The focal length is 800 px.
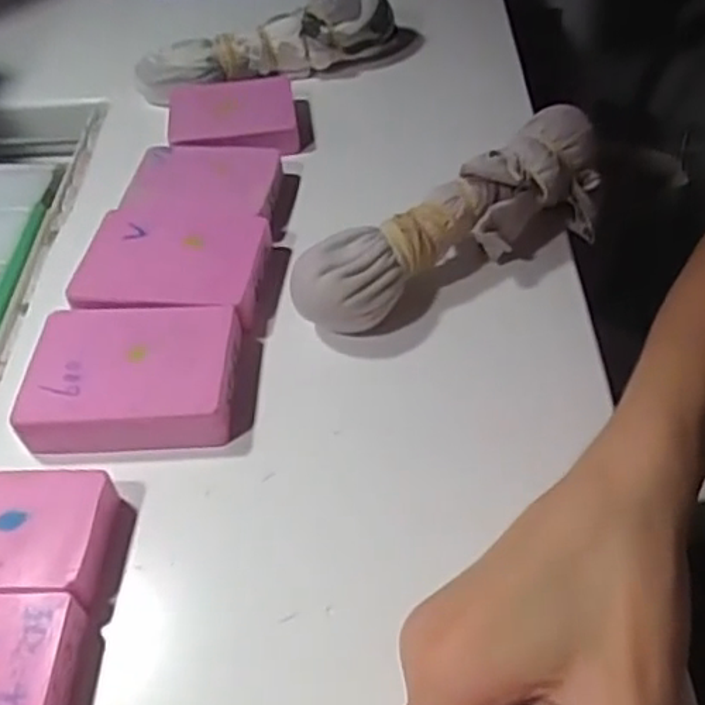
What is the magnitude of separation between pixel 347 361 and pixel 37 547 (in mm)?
135

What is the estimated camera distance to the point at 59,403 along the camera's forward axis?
0.317 metres

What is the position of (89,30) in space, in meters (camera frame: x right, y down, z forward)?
(-0.190, -0.235, 0.596)

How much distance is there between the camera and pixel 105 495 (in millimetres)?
295

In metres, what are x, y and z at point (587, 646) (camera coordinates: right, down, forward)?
(0.056, 0.069, 0.187)

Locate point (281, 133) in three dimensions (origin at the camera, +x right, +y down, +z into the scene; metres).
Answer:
(-0.037, -0.117, 0.427)

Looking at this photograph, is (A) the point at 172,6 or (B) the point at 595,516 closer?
(B) the point at 595,516

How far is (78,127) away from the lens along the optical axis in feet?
1.611

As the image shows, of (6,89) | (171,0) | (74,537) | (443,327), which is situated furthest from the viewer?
(171,0)

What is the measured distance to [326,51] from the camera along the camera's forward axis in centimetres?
47.1

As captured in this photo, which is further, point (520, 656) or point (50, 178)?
point (50, 178)

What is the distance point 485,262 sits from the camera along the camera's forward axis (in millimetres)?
373

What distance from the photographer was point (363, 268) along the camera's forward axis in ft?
1.093

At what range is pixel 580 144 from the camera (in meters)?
0.365

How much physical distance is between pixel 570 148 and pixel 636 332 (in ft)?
2.471

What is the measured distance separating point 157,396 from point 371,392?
0.084m

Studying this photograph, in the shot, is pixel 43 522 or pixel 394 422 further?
pixel 394 422

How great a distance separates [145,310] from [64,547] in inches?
4.21

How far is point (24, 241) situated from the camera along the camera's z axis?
403 mm

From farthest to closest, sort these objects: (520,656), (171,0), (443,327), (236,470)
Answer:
(171,0) → (443,327) → (236,470) → (520,656)

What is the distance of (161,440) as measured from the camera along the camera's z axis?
0.322 metres

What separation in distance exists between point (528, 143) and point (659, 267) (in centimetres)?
69.2

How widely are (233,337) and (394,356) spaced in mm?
68
